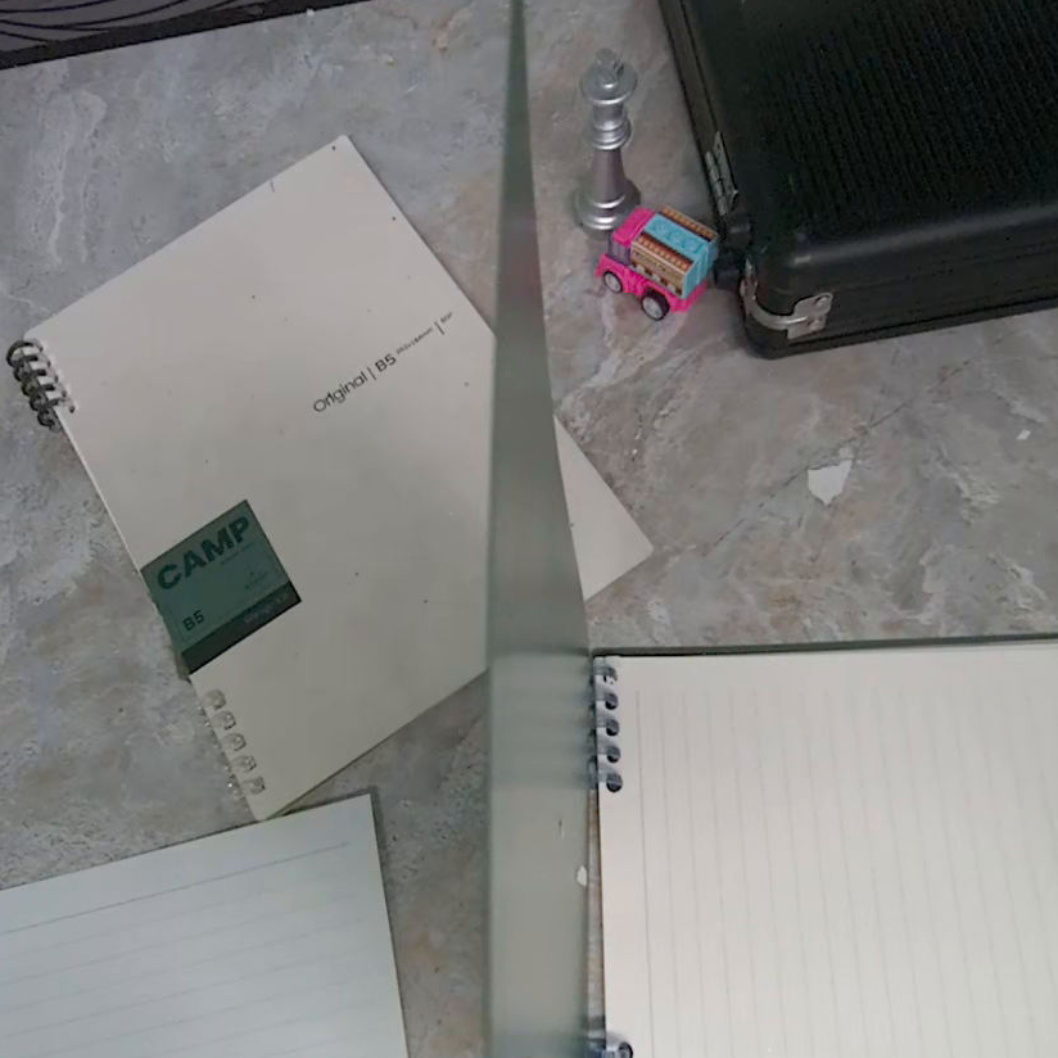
In Hebrew reading order, which of the lined page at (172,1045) or the pink toy car would be read last?
The lined page.
Which way would a fan aimed from the pink toy car at the lined page push the air, right or left as seen by the camera?
Left.
Drag the beige CAMP notebook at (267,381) horizontally toward the nearest side edge of the frame. Which of its sides is at the front, left or right?
Left.
Suppose the image is mirrored across its horizontal midline. Is the beige CAMP notebook then left or right of centre?
Left.
